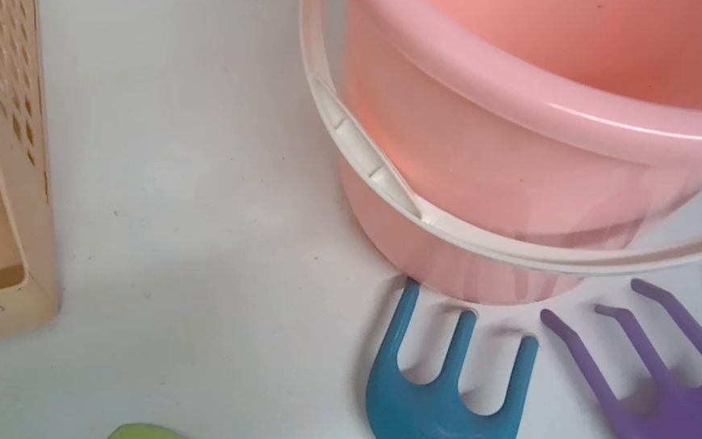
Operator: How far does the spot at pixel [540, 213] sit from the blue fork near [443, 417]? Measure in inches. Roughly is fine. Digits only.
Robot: 4
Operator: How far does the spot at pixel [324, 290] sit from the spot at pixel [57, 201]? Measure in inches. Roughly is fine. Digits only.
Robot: 6
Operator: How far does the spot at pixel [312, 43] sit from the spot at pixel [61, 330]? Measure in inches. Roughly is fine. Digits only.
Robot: 7
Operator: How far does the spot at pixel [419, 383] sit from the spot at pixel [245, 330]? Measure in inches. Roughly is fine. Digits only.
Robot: 4
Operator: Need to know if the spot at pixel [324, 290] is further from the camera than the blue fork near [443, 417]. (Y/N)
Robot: Y
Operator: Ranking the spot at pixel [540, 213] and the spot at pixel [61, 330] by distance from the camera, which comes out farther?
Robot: spot at pixel [61, 330]
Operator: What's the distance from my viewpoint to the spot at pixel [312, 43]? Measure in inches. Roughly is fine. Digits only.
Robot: 10
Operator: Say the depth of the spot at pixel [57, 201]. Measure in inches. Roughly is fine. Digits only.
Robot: 12
